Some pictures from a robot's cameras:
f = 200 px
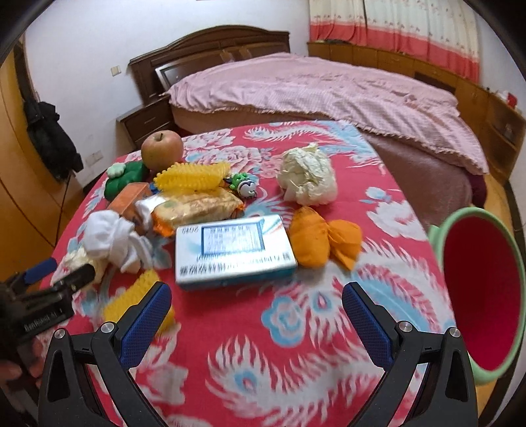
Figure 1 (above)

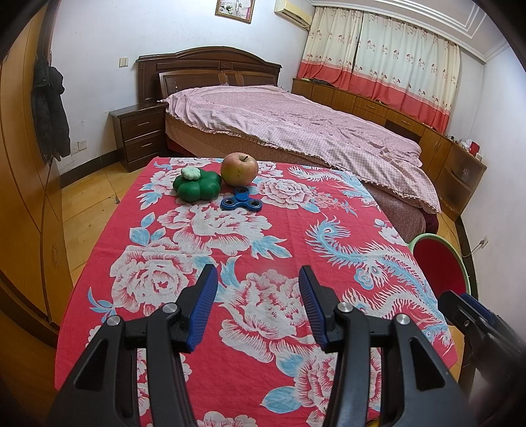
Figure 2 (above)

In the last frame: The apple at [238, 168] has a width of 74 mm.
